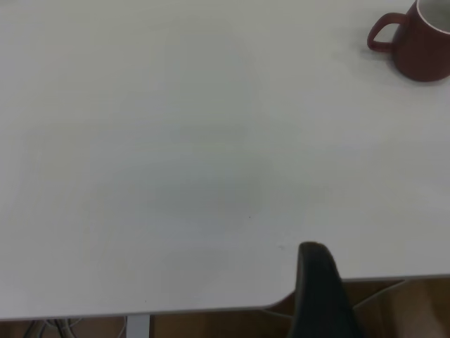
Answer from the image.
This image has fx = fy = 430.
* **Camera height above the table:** 46.5 centimetres.
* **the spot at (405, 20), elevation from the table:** 6.5 centimetres.
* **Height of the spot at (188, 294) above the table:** 0.0 centimetres.
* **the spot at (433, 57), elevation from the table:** 5.2 centimetres.
